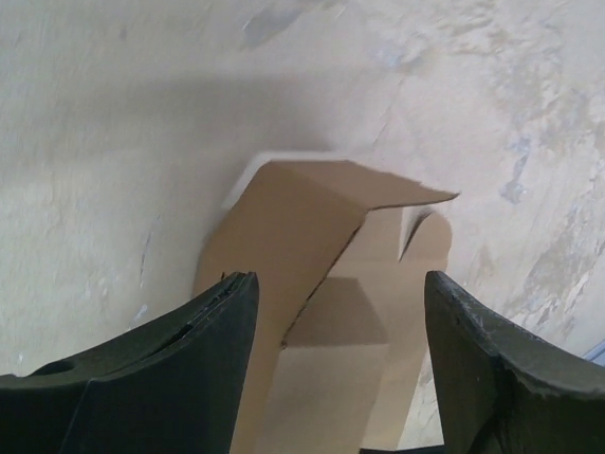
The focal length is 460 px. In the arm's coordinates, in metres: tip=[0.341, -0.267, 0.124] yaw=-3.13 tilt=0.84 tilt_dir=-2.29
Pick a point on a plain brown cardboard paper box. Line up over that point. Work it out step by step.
Plain brown cardboard paper box: pixel (282, 237)
Going straight down, the gripper lands at: (297, 257)
Error right in the picture ≈ 0.002 m
Error up in the picture ≈ 0.003 m
Picture right, in the arm's axes = (cos(yaw), sin(yaw)) = (cos(-3.13), sin(-3.13)) = (-1.000, -0.012)
Picture up, in the arm's axes = (-sin(yaw), cos(yaw)) = (0.012, -1.000)
Move = error right × picture right + error up × picture up = 0.002 × (-1.000, -0.012) + 0.003 × (0.012, -1.000) = (-0.002, -0.003) m
Target = tip + move = (0.341, -0.267) + (-0.002, -0.003) = (0.339, -0.270) m
Length of the move = √((-0.002)² + (-0.003)²) = 0.004 m
Lined up already (within 0.02 m)? 0.004 < 0.02, so yes
